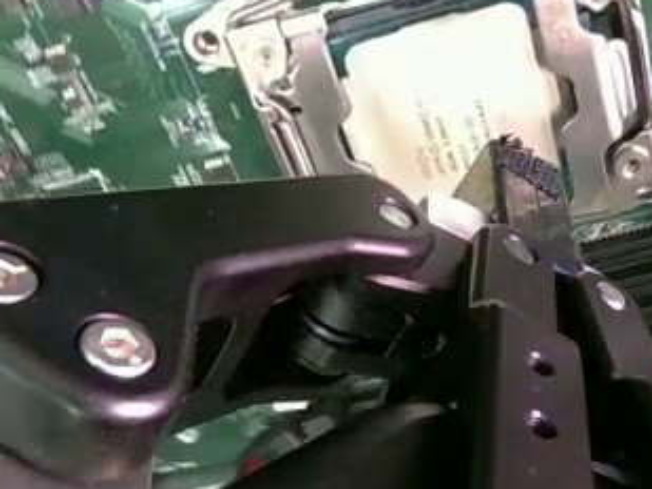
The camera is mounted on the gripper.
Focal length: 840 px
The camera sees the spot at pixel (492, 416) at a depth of 80 millimeters.
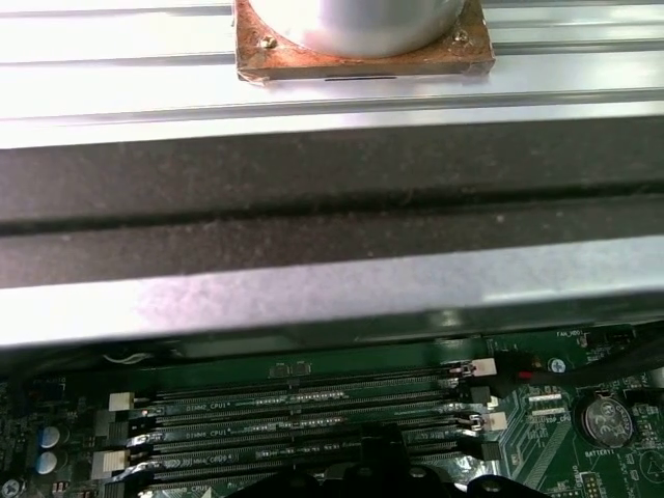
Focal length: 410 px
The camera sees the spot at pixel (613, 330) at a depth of 188 millimeters.
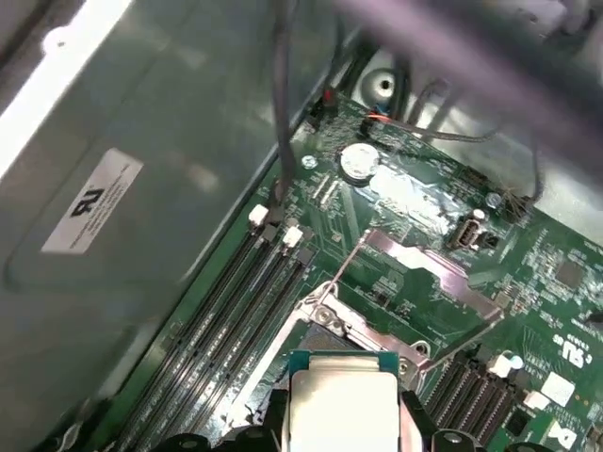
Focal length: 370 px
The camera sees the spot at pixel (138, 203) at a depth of 114 millimeters.
